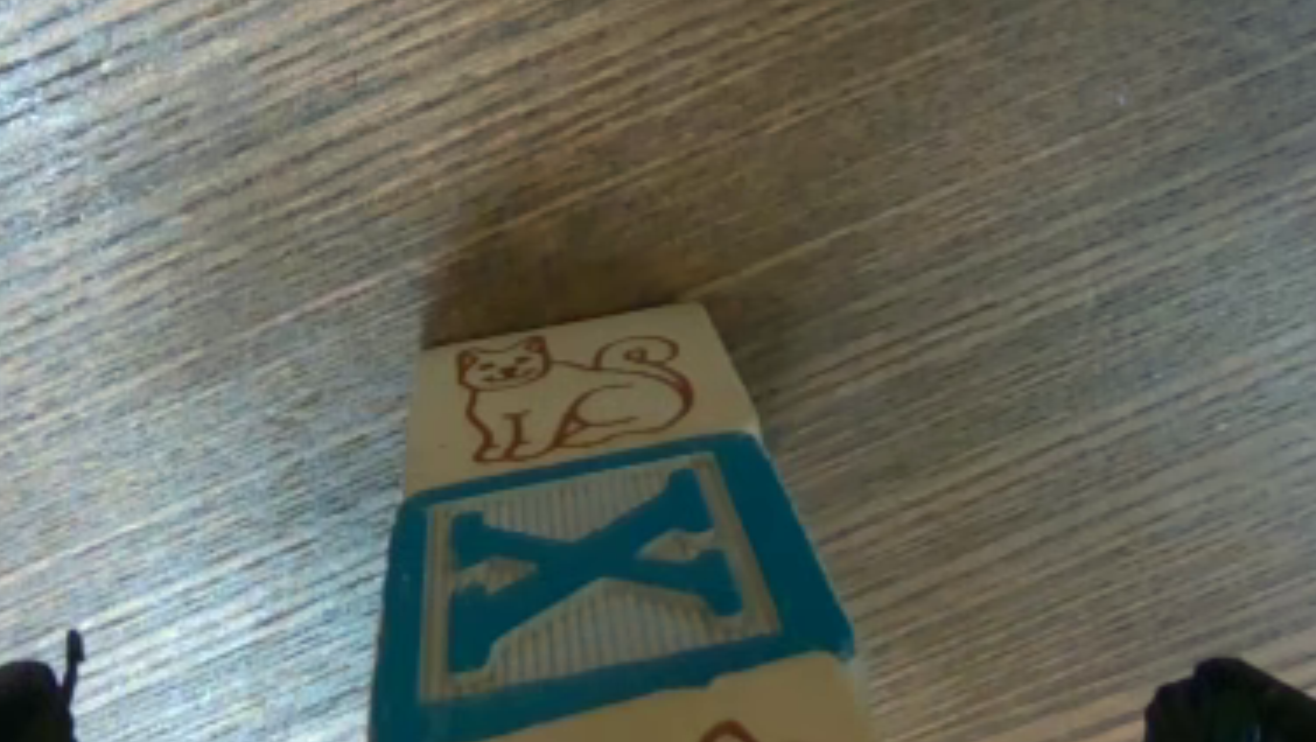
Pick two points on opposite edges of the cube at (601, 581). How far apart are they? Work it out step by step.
Actual size ≈ 2.9 cm
Endpoints: (382, 632), (801, 535)
Apparent size = sqrt((801 - 382)^2 + (632 - 535)^2) = 430 px
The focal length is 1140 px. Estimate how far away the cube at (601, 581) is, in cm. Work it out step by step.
Depth = focal length * actual size / apparent size = 1140 * 2.9 / 430 = 7.7 cm
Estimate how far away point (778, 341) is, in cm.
12.6
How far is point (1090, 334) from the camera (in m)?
0.130
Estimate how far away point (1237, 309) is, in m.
0.132
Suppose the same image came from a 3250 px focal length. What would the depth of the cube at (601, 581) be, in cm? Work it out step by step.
Depth = focal length * actual size / apparent size = 3250 * 2.9 / 430 = 21.9 cm
